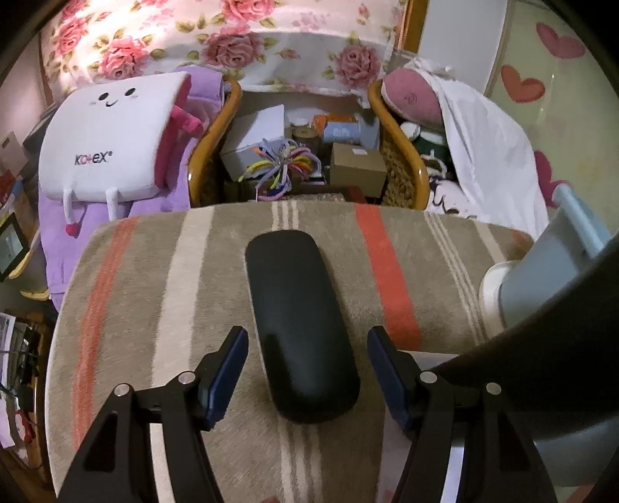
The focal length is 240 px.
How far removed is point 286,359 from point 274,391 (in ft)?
0.076

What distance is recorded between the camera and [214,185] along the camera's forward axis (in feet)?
1.564

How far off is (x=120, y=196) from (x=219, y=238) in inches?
11.94

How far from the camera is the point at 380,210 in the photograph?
0.279 m

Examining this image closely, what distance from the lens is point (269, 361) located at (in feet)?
0.477

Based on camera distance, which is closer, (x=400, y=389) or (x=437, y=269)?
(x=400, y=389)

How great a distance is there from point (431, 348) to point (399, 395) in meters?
0.143

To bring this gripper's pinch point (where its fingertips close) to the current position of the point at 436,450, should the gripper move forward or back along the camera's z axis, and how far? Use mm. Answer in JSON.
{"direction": "back", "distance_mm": 89}

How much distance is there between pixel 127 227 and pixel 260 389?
23.8 cm

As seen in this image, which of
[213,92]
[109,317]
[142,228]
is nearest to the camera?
[109,317]

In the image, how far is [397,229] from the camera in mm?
264

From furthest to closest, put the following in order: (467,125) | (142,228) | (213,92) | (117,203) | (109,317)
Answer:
(213,92)
(467,125)
(117,203)
(142,228)
(109,317)

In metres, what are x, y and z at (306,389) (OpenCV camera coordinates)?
(0.001, 0.076, 0.136)

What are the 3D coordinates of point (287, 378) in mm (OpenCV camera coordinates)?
(-11, 70, 139)

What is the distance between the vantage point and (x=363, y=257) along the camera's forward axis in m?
0.234

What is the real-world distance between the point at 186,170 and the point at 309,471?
45.4 cm

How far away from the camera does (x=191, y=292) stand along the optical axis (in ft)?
0.640

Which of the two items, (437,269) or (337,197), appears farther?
(337,197)

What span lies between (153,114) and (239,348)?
440 millimetres

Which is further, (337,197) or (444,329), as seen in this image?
(337,197)

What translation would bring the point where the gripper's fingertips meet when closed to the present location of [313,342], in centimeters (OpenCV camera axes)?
(0.6, 1.4, 2.0)

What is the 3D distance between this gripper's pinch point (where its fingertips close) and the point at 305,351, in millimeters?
25

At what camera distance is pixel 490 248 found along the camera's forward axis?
26.7 centimetres

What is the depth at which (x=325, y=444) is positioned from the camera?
0.137m

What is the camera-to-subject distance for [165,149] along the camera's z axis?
33.3cm

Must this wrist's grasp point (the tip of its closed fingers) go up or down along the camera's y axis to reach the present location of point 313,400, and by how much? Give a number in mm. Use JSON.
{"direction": "down", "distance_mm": 48}

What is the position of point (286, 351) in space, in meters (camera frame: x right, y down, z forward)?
(-0.012, 0.054, 0.147)
